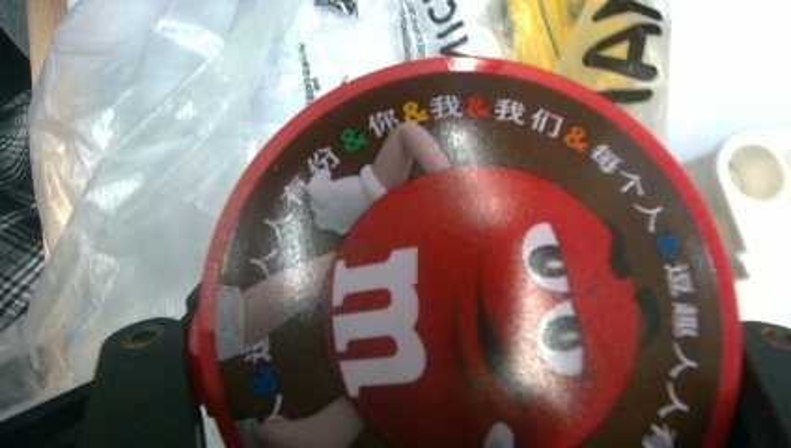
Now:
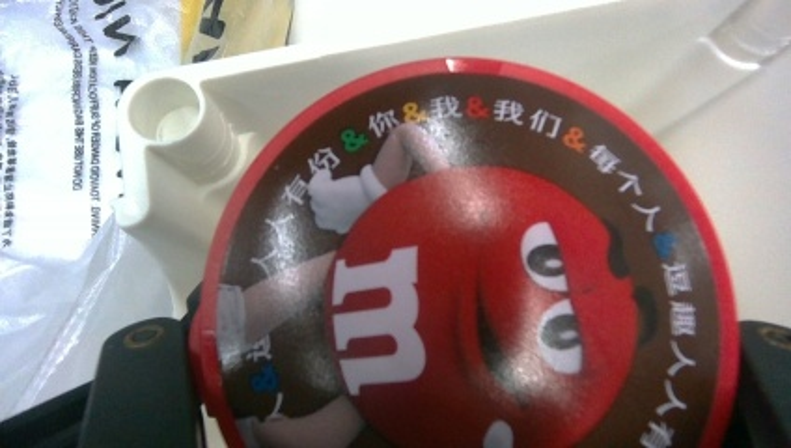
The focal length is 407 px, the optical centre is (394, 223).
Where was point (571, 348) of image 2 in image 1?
moved
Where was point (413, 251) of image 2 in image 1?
moved
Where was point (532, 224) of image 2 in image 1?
moved
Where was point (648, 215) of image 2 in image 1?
moved
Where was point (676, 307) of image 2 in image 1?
moved
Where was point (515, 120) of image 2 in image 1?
moved
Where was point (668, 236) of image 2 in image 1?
moved
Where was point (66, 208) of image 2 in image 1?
hidden
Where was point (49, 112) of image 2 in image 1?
hidden
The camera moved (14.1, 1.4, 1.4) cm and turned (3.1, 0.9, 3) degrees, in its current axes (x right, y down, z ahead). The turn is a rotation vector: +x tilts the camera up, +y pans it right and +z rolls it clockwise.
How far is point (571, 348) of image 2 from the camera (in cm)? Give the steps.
Match in image 1: it moved, so can't triangulate
Estimated depth ≈ 6.3 cm
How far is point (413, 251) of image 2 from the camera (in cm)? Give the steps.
Match in image 1: it moved, so can't triangulate
Estimated depth ≈ 6.5 cm
